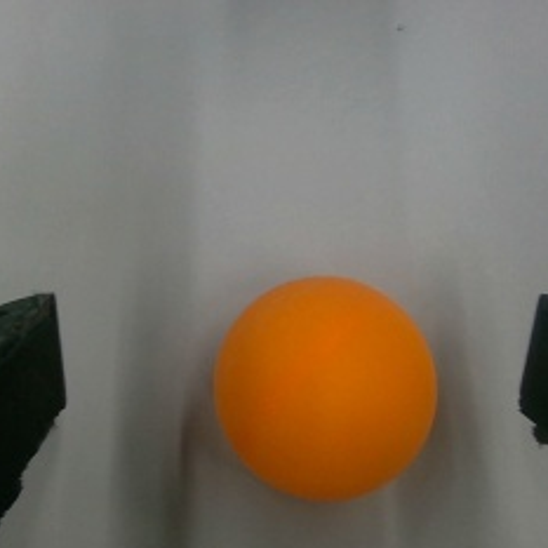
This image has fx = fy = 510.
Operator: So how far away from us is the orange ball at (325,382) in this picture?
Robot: Roughly 0.082 meters.
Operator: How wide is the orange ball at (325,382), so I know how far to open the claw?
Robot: Roughly 0.039 meters.
